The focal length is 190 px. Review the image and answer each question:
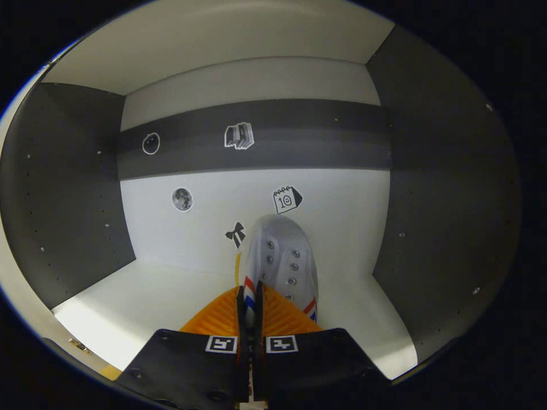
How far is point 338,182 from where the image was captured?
251 mm

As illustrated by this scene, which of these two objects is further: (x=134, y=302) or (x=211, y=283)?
(x=211, y=283)

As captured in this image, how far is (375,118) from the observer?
0.733 feet

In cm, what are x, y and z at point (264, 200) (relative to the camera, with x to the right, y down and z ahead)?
(-1.3, -0.8, 26.3)

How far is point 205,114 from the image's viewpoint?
0.787 ft

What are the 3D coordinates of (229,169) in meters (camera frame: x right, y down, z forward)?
(-0.063, -0.059, 0.257)

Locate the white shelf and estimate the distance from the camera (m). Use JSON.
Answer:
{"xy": [152, 296], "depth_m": 0.205}

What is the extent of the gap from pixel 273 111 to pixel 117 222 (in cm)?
37.5

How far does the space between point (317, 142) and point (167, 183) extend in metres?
0.25

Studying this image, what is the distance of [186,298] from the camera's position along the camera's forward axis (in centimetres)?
21.8

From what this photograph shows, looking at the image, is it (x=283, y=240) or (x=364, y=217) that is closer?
(x=283, y=240)

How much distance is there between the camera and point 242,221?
0.893 feet

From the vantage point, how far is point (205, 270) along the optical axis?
0.30m

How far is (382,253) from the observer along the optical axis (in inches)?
10.19

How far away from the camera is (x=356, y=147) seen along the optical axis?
0.780 ft

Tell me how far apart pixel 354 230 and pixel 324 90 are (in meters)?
0.25

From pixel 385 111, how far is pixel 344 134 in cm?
9.7
